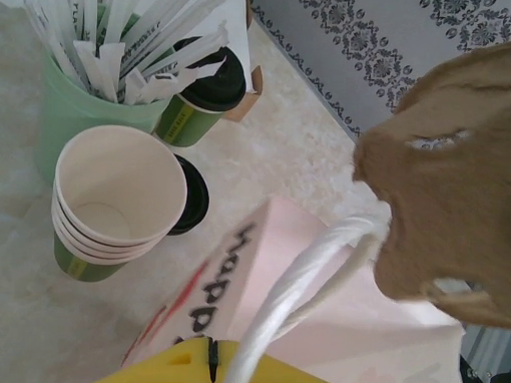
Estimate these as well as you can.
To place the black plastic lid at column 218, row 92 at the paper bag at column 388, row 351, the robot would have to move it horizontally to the right in the image.
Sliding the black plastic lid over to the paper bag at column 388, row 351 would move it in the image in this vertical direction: down.
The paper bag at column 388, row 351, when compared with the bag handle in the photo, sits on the right.
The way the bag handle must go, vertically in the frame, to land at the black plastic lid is up.
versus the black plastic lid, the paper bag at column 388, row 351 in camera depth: closer
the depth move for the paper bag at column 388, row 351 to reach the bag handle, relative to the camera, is closer
